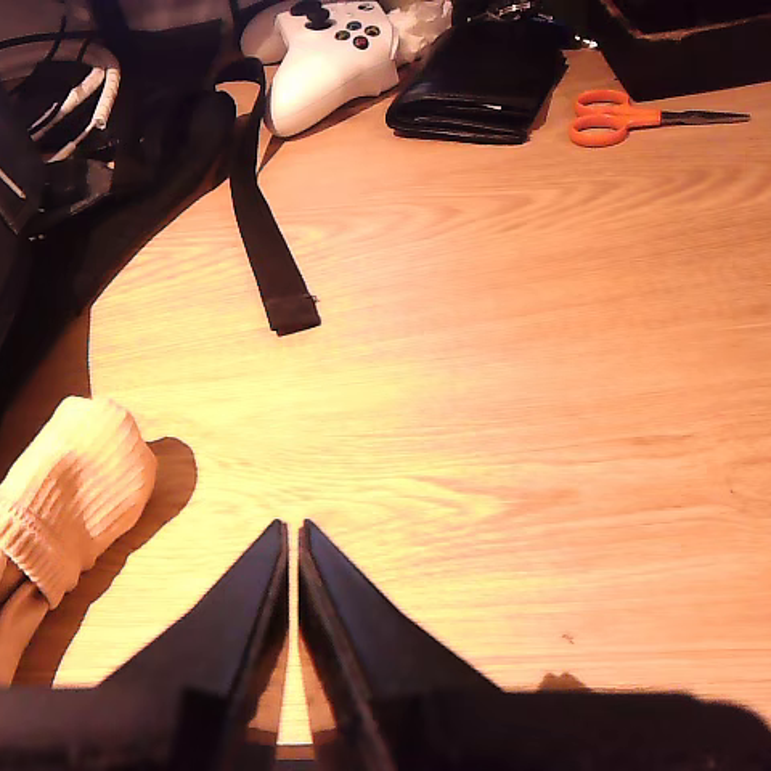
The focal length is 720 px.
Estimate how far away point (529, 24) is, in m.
0.467
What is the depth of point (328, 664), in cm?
9.4
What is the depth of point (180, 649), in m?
0.086
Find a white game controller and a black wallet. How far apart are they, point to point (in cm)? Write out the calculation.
White game controller: pixel (336, 47), depth: about 46.7 cm
Black wallet: pixel (485, 81), depth: about 43.5 cm
Offset in the image plane: about 9.3 cm
Depth offset = 46.7 - 43.5 = 3.2 cm
Distance = sqrt(offset in the image plane^2 + depth offset^2) = sqrt(9.3^2 + 3.2^2) = 9.8 cm
